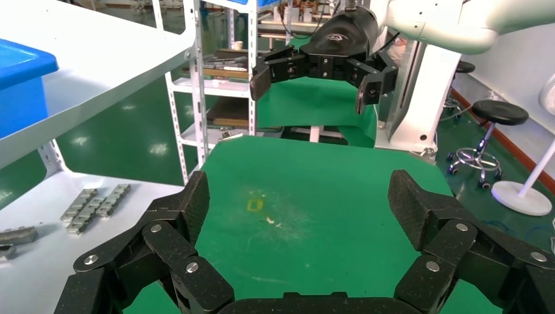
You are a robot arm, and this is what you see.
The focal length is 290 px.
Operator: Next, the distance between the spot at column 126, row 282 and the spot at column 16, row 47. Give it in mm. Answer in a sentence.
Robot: My estimate is 310 millimetres.
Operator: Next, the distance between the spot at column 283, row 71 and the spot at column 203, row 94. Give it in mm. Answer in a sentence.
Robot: My estimate is 378 millimetres.
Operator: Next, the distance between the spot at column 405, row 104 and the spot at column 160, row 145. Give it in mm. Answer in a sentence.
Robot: My estimate is 1725 millimetres.
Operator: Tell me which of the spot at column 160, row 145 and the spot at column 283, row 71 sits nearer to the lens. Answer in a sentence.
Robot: That would be the spot at column 283, row 71.
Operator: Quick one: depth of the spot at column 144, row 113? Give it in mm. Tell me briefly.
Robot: Maybe 2575 millimetres.
